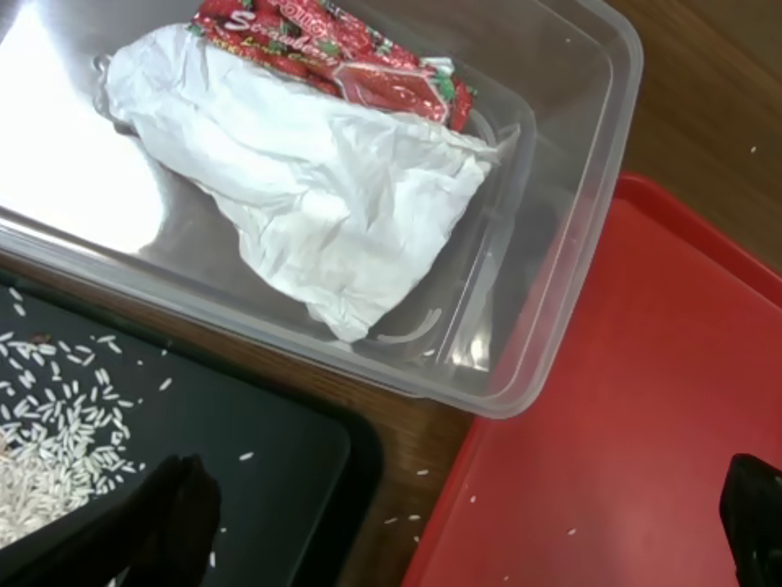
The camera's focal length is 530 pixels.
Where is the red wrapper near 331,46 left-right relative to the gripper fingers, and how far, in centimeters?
Left by 6.9 cm

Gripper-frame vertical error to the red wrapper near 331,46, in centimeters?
Up by 6.8 cm

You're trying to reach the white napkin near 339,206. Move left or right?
Left

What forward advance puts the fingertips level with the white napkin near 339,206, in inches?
7.1 in

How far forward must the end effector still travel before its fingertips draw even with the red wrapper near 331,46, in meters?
0.220 m

